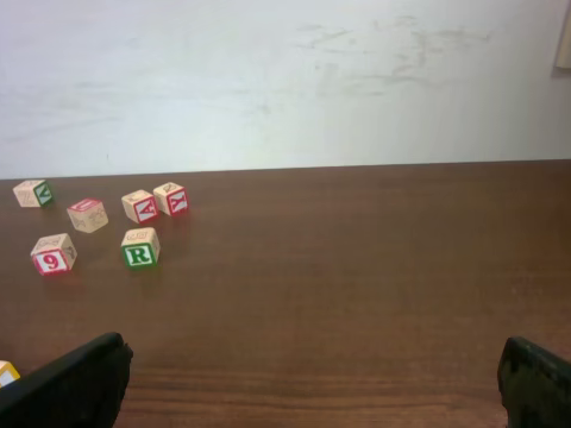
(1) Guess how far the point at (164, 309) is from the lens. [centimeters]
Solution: 36.5
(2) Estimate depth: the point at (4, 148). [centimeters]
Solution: 65.2
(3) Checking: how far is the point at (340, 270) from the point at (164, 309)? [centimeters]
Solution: 17.3
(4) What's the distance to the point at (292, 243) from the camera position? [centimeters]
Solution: 44.2
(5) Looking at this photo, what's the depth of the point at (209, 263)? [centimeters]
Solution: 42.3
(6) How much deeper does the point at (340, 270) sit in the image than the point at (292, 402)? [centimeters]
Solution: 12.4
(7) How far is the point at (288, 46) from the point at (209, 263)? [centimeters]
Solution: 32.5
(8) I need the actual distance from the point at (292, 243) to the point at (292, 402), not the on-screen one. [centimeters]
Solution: 19.9
